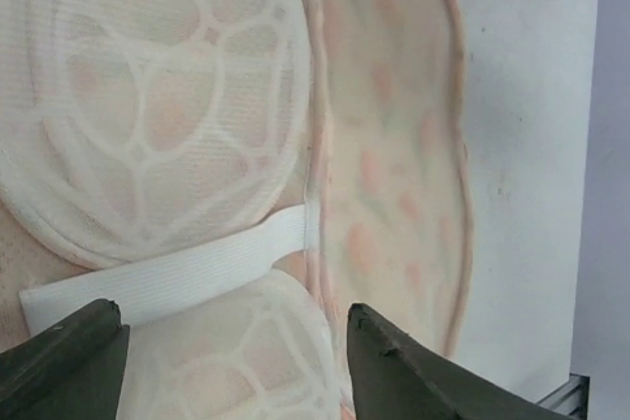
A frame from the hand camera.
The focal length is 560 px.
* **gripper advance to level with the white elastic strap (cm):** 4.9
* **the white elastic strap offset left or right (cm; count right as positive):** -3.2
